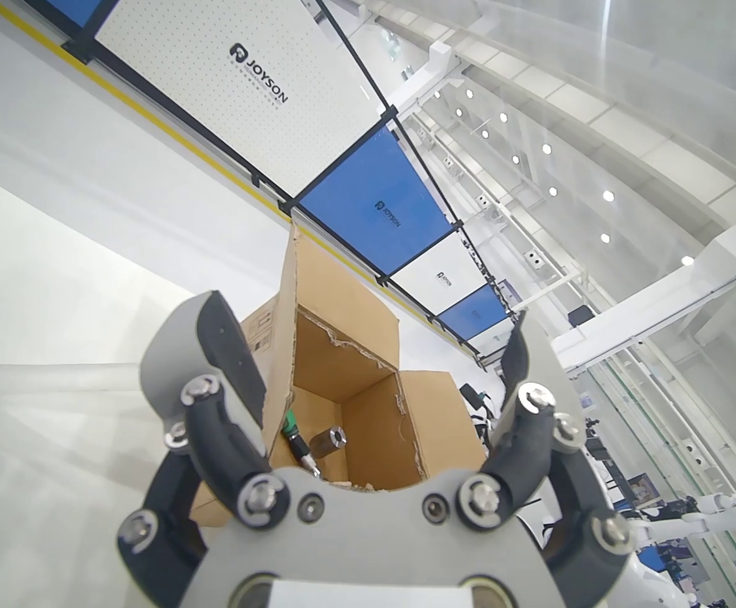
Is the point at 478,98 in front of the point at 224,63, as seen from the camera? Answer yes or no. -> no
What's the camera-distance offset of the point at 376,220 beyond the point at 164,256? -> ~1.57 metres
what depth is the point at 571,212 at -> ~6.23 metres
please estimate depth for the point at 666,404 -> ~5.46 metres
Check whether the distance from the camera to the point at 673,86 is below 1.7 metres. Answer yes or no. -> no
Estimate, in the real 3D scene, the distance from the point at 478,98 to the point at 673,86. -> ~3.88 metres
How far would I have to move to get from the point at 666,404 to the point at 571,212 in a straight line? -> ~4.36 metres
